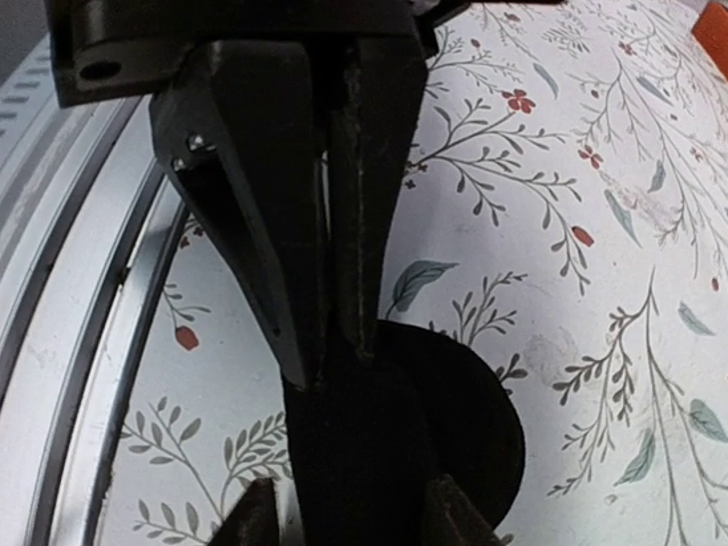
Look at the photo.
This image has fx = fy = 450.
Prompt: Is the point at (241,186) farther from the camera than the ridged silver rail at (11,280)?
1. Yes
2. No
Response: 2

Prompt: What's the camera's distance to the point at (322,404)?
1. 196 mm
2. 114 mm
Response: 2

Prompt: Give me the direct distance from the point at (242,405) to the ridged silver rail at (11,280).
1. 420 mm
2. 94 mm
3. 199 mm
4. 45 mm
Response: 2

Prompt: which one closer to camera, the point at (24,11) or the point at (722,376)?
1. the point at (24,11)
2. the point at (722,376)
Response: 2

